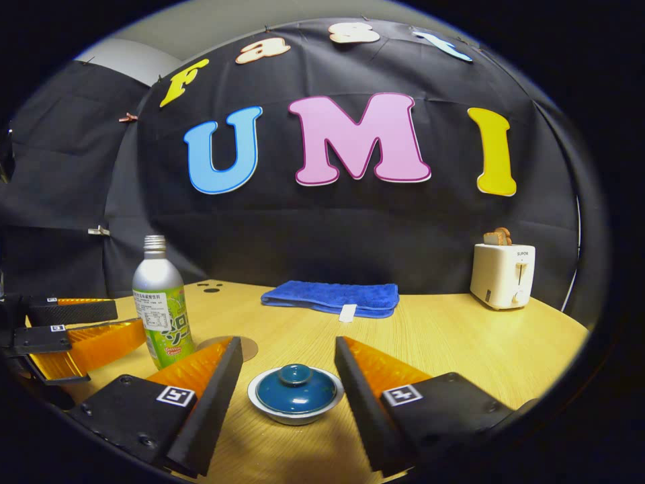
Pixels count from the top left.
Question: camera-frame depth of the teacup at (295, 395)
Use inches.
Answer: 5 inches

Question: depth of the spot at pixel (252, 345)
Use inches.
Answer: 12 inches

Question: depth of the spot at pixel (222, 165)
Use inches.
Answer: 26 inches

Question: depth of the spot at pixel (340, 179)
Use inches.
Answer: 23 inches

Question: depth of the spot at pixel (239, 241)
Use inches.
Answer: 28 inches

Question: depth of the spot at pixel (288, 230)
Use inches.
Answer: 26 inches

